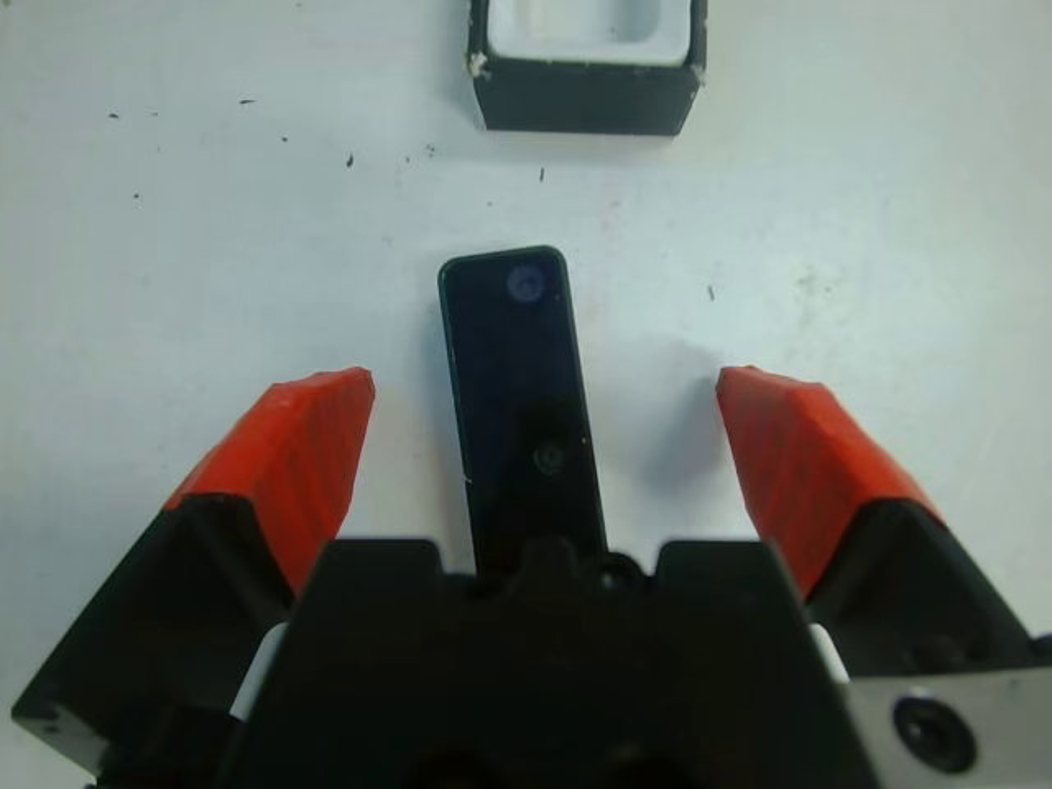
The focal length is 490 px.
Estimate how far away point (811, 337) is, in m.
0.118
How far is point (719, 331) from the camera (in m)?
0.118
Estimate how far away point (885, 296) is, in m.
0.118
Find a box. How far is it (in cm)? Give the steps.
Position in the image: (587, 63)
Edge pixels: (466, 69), (705, 69)
Size in the image = 705 − 466 = 239 px
Real size ≈ 4.9 cm
Distance from the camera = focal length × real size ÷ size in the image = 490 × 4.9 ÷ 239 = 10.0 cm
